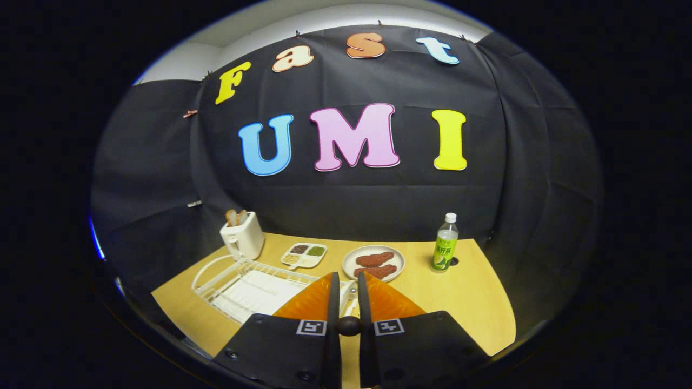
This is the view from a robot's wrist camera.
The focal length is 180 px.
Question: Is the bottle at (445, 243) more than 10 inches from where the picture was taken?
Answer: yes

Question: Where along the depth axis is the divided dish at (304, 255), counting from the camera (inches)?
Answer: 23.6

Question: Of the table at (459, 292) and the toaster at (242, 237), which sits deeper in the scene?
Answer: toaster

